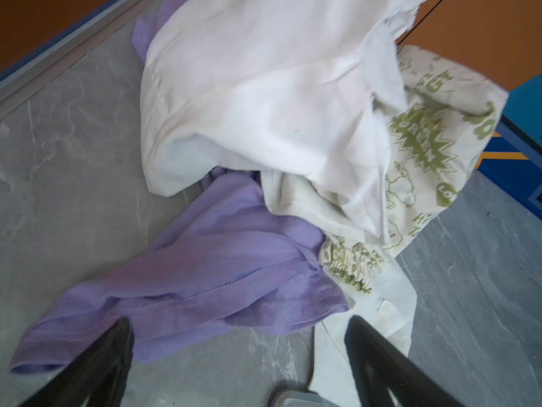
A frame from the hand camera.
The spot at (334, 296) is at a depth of 248 millimeters.
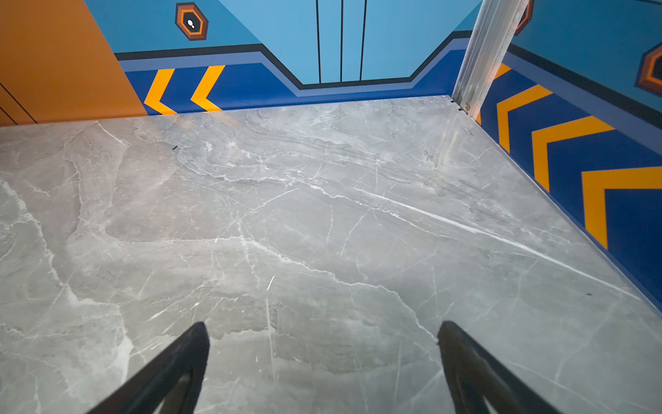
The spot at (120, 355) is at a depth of 160 millimeters.
